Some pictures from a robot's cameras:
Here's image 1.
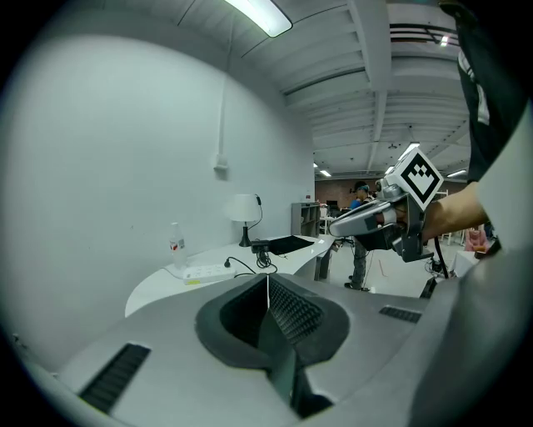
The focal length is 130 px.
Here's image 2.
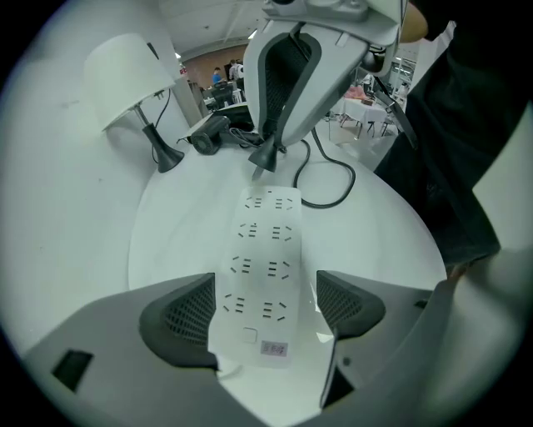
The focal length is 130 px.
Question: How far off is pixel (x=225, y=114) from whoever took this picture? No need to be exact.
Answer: 476 mm.

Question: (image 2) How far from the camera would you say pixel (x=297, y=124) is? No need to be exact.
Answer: 81 mm.

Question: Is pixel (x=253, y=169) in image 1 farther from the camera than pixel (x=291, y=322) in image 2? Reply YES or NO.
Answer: YES.

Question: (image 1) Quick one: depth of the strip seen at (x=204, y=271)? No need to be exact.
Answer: 472 mm.

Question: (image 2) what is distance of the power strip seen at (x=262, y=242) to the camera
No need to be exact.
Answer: 145 mm.

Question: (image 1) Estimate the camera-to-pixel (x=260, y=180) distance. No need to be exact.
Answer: 1091 mm.

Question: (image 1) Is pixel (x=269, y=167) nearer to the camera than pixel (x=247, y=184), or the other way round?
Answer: Pixel (x=247, y=184).

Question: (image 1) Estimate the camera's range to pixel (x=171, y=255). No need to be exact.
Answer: 572 mm.

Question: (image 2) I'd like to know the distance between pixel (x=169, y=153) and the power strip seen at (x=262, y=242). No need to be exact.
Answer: 375 mm.

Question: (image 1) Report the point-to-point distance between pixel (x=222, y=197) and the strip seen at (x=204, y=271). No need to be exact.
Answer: 500 mm.

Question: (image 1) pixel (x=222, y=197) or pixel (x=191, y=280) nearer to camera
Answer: Pixel (x=191, y=280).

